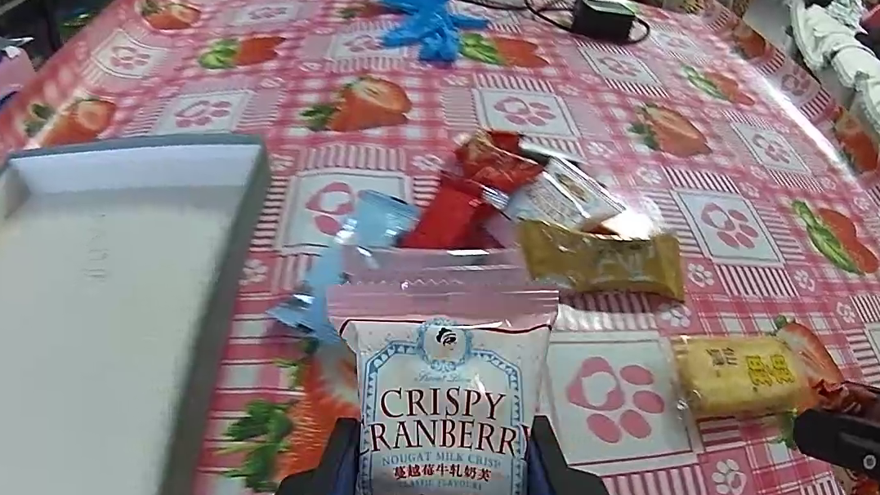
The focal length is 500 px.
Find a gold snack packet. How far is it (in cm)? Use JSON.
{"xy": [585, 262], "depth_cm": 24.5}
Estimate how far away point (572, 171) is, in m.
0.29
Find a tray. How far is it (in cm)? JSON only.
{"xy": [36, 413], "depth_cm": 17.6}
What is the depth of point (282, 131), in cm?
32.4
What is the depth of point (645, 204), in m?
0.30
